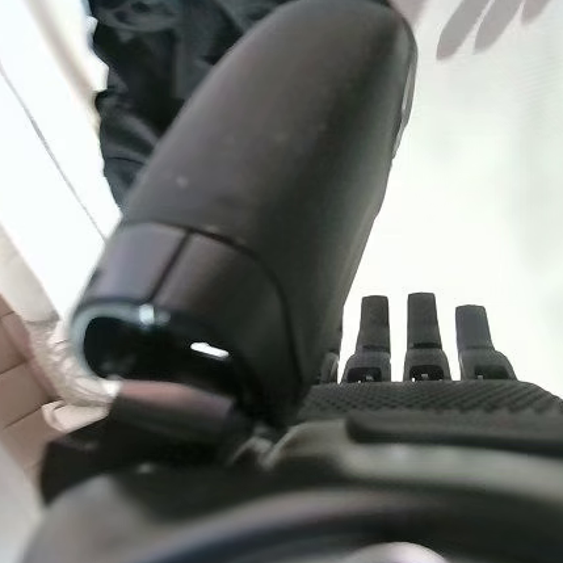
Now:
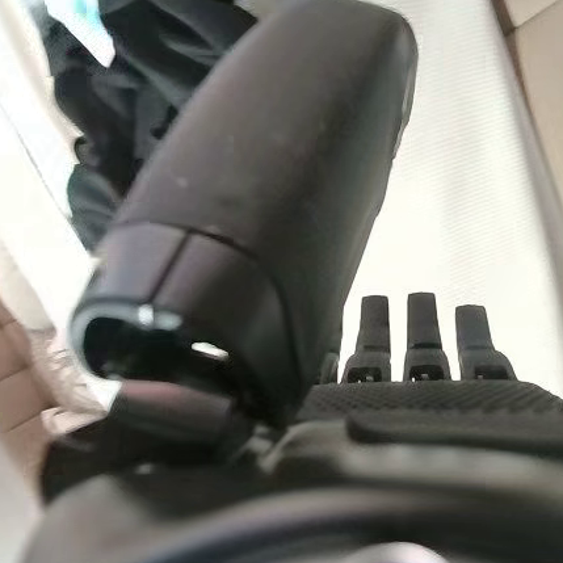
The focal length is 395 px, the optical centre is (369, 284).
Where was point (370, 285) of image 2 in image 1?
[433, 235]
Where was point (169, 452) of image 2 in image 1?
on the gripper
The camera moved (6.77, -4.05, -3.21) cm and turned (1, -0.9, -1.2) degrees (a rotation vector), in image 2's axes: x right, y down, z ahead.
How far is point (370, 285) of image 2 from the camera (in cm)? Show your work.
Match in image 1: (433, 235)
Lens distortion: small
Without the rotation = (433, 235) rotated by (-1, 0.9, 1.2) degrees = (440, 243)
Disparity in x = 440 - 370 = 70 px
Pixels from centre = 440 - 369 = 71 px
Depth = (focal length × move right - pixels from centre × move ahead) / disparity = (395 × 6.77 - 71 × (-3.21)) / 70 = (2674.15 - (-227.91)) / 70 = 2902.06 / 70 = 41.5 cm
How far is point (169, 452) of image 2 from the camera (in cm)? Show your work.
Match in image 1: it moves with the camera, so can't triangulate
Depth ≈ 5.0 cm
